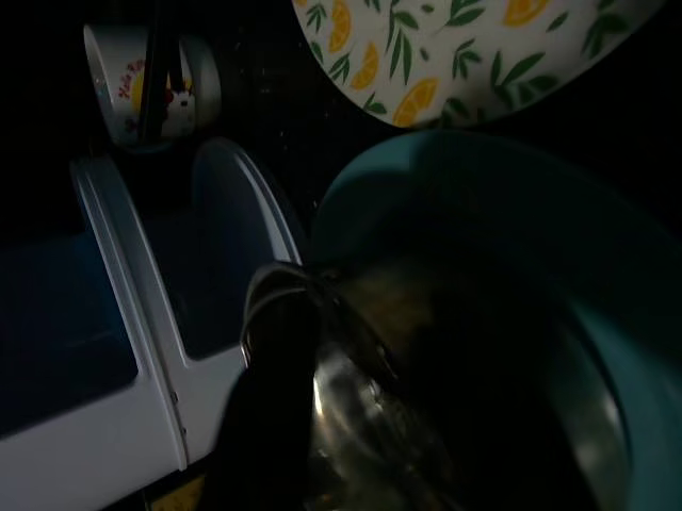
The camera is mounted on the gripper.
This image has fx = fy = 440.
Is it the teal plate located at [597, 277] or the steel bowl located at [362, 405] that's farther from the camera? teal plate
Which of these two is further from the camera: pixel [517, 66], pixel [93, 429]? pixel [93, 429]
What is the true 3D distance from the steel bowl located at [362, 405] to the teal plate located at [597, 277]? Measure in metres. 0.066
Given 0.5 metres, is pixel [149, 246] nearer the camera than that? yes
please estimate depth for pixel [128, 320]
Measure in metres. 0.227
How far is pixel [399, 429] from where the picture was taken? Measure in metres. 0.080
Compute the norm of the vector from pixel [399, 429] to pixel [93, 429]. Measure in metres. 0.209
